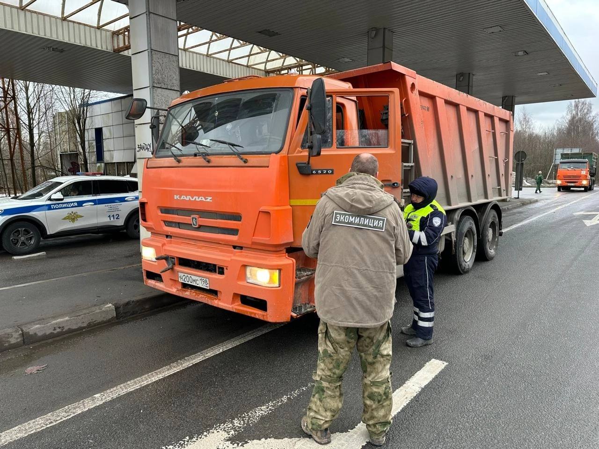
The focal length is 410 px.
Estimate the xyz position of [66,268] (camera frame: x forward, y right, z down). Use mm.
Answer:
(7699, -4342, 814)

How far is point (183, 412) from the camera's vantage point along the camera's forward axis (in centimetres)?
308

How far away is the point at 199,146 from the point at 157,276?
1551mm

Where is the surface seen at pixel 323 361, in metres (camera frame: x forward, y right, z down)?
(2.67, 0.15, 0.89)

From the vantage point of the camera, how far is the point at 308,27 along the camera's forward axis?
37.9 feet

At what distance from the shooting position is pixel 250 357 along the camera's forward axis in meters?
3.98

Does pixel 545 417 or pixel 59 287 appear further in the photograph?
pixel 59 287

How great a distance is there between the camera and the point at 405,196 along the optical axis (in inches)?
190

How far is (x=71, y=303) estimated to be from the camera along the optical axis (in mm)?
5293

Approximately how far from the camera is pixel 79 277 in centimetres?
668

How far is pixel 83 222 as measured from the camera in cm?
986

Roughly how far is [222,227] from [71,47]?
1145 cm

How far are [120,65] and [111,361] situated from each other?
44.1 ft

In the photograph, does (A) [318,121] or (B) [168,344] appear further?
(B) [168,344]

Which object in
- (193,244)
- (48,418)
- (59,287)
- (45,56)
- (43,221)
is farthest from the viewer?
(45,56)

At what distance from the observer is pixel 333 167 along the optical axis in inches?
149

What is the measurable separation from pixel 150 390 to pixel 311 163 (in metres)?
2.36

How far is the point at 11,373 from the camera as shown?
379 cm

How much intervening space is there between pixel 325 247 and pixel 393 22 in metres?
10.5

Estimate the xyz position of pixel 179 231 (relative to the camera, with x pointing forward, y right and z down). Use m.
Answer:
(4.30, -1.25, 0.07)

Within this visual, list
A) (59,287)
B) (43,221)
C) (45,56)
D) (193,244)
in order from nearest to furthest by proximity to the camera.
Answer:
(193,244), (59,287), (43,221), (45,56)

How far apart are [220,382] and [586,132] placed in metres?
89.2

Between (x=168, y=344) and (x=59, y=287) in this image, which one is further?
(x=59, y=287)
